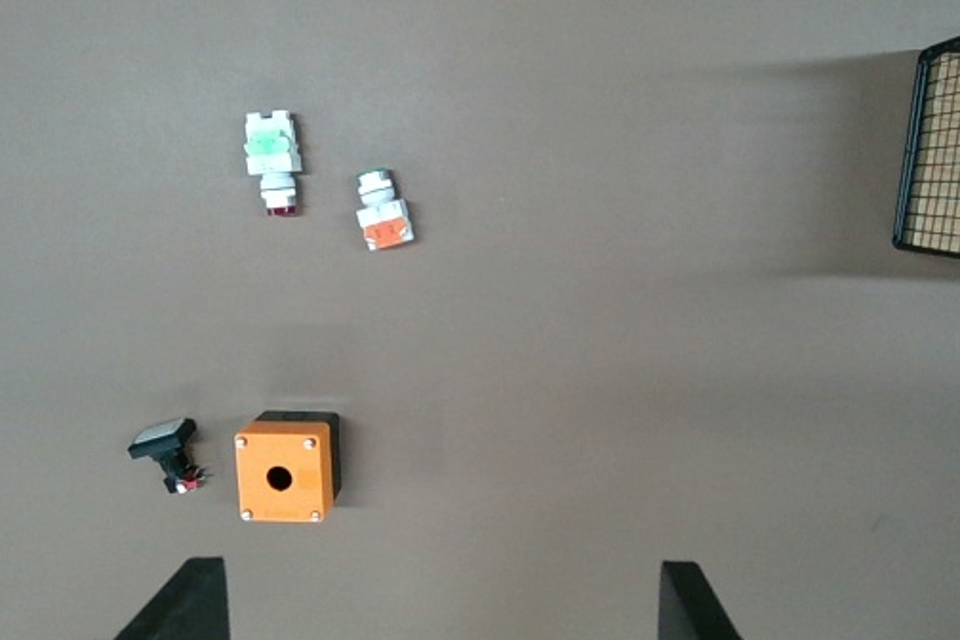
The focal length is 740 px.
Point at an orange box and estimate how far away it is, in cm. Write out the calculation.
Location: (286, 454)
Endpoints: (237, 466), (340, 466)
Apparent size = 340 - 237 = 103 px
Actual size ≈ 8.5 cm
Depth = focal length × actual size / apparent size = 740 × 8.5 / 103 = 61.1 cm
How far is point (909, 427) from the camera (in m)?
0.636
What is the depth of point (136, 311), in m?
0.656
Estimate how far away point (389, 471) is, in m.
0.672
